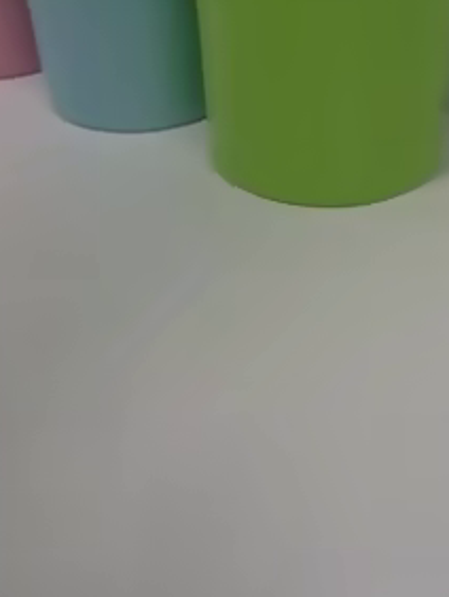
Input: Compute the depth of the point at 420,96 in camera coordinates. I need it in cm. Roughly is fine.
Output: 47
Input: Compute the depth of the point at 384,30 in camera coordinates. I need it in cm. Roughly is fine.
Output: 43
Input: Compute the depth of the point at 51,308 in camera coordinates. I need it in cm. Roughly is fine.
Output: 43
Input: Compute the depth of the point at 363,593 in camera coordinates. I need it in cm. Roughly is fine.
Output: 29
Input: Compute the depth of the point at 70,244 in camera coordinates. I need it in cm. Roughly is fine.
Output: 47
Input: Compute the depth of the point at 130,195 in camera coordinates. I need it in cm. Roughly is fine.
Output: 51
